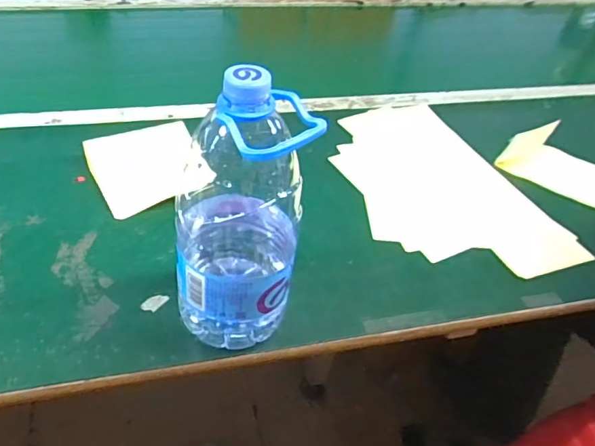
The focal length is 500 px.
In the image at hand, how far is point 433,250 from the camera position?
922 millimetres

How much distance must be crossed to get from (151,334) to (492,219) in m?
0.549

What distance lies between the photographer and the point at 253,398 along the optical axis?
128.9 centimetres

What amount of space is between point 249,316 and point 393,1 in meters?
0.987

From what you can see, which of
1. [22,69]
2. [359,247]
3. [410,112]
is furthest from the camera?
[22,69]

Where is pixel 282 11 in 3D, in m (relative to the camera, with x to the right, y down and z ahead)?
(-0.039, -0.542, 1.271)

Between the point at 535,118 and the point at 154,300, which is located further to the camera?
the point at 535,118

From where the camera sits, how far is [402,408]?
1290mm

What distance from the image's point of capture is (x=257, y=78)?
0.323 metres

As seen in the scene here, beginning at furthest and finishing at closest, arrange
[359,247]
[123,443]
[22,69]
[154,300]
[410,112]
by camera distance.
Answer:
1. [22,69]
2. [123,443]
3. [410,112]
4. [359,247]
5. [154,300]

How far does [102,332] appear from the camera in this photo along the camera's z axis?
45.6 centimetres

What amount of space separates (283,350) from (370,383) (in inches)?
36.08

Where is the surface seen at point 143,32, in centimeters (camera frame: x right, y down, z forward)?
(-40.4, -50.0, 126.8)

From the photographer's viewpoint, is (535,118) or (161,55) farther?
(161,55)

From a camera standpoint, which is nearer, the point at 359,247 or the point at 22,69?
the point at 359,247

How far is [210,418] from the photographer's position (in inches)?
49.00

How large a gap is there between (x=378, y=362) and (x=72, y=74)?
111.8 centimetres

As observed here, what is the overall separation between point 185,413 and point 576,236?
951mm

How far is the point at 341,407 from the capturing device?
1328 millimetres

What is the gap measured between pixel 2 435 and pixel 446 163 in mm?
1086

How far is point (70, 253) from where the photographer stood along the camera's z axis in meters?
0.515

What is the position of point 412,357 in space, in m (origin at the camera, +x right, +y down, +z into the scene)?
(0.272, 0.322, 1.259)

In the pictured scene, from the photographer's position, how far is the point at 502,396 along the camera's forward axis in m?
1.128
